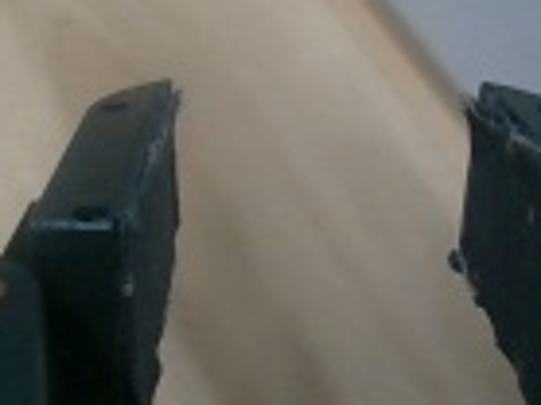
farther from camera (pixel (40,286) vs pixel (496,317)): Pixel (496,317).
deeper of pixel (91,403) and pixel (348,107): Pixel (348,107).
pixel (114,142) distance to camera: 8.8 cm.
camera range to pixel (134,149): 8.7 cm.
